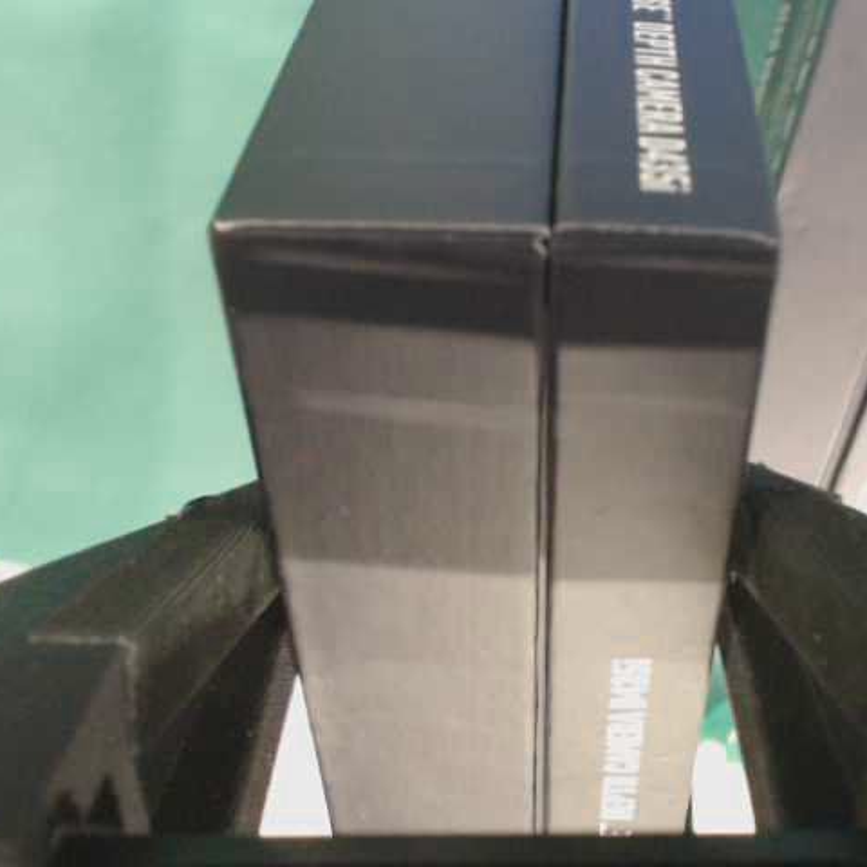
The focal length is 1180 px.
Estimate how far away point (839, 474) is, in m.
0.27
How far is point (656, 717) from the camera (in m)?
0.13
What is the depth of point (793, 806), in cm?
12.2
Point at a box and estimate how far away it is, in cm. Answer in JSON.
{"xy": [400, 219], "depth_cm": 9.3}
